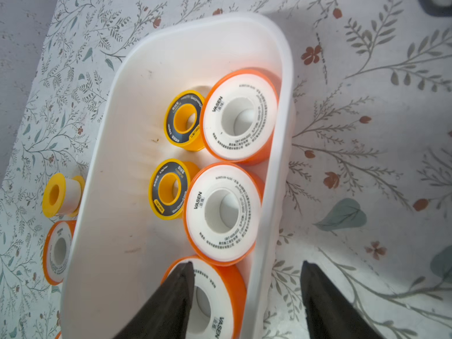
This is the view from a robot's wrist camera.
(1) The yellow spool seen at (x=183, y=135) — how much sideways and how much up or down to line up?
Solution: Left by 6.3 centimeters, up by 2.7 centimeters.
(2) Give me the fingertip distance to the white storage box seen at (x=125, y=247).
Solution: About 15.8 centimeters.
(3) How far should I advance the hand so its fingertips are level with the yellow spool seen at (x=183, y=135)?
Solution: About 12.1 centimeters.
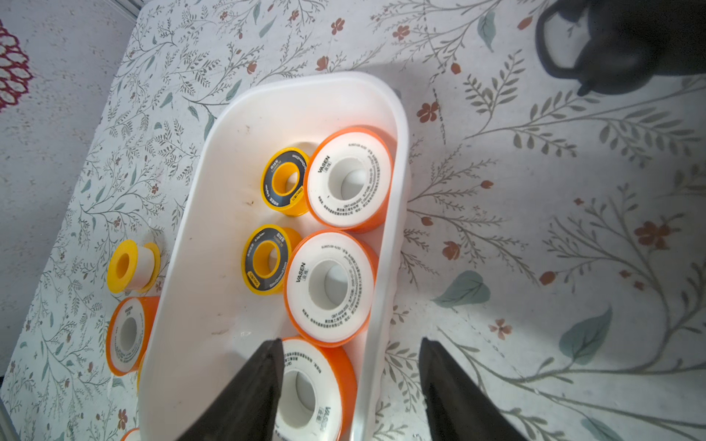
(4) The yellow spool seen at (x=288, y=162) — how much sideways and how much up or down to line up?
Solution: Left by 5.6 centimeters, up by 2.9 centimeters.
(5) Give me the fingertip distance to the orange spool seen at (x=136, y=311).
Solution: About 28.8 centimeters.
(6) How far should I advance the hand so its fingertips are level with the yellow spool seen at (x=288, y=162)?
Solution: About 15.2 centimeters.
